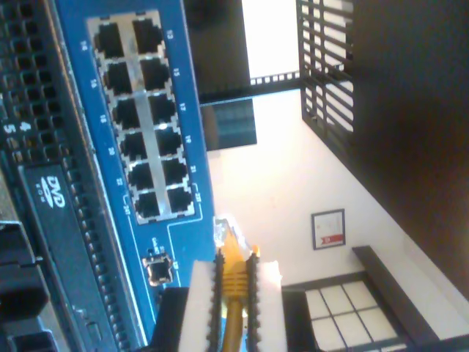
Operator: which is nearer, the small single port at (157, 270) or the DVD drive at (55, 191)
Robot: The DVD drive
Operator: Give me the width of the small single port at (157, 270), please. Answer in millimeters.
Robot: 13 mm
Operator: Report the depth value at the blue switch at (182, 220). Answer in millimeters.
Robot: 202 mm
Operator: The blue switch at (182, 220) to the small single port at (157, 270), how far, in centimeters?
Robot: 2.8 cm
